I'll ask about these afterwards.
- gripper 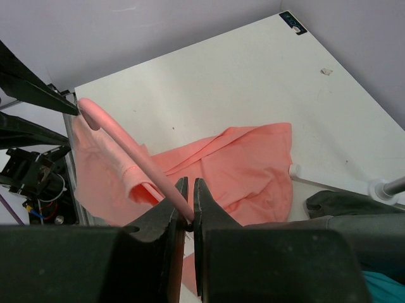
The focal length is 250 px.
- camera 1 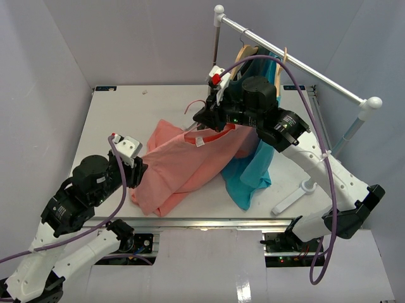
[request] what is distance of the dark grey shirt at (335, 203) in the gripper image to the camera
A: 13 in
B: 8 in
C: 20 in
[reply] C
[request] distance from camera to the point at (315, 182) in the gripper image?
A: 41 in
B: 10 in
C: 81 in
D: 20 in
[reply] D
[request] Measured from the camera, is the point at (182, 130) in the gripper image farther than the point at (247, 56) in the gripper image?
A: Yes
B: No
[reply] B
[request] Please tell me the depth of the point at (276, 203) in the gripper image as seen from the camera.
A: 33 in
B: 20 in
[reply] B
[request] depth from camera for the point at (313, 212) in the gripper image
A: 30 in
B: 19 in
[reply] B
